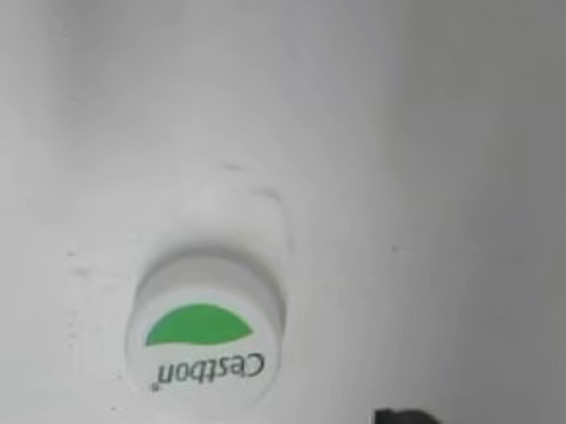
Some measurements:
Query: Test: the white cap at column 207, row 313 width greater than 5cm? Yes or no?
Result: No
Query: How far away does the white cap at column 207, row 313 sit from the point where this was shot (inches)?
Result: The camera is 7.2in from the white cap at column 207, row 313.
